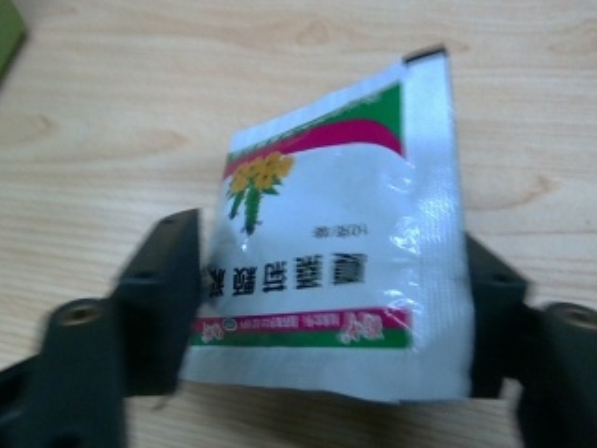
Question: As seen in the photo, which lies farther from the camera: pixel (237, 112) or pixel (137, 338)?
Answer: pixel (237, 112)

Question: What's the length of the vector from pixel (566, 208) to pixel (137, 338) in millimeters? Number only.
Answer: 126

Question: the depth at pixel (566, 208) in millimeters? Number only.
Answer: 129

